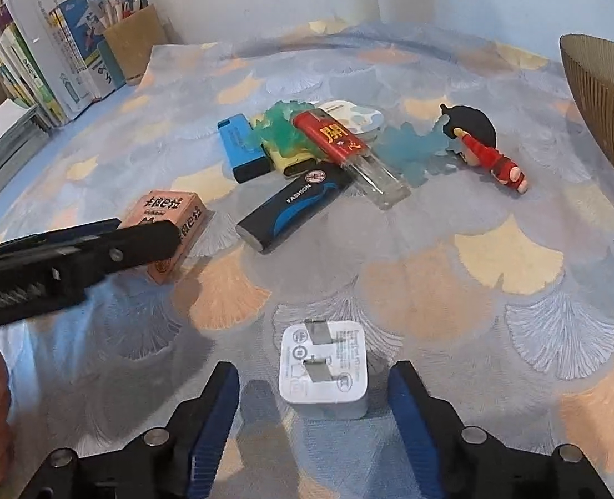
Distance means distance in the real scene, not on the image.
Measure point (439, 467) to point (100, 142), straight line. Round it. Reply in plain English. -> Between point (439, 467) and point (100, 142), the distance is 43 centimeters.
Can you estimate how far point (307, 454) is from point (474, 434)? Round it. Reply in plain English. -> A straight line from point (474, 434) to point (307, 454) would be 6 centimeters long.
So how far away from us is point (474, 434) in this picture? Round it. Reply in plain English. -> The distance between the lens and point (474, 434) is 7 centimeters.
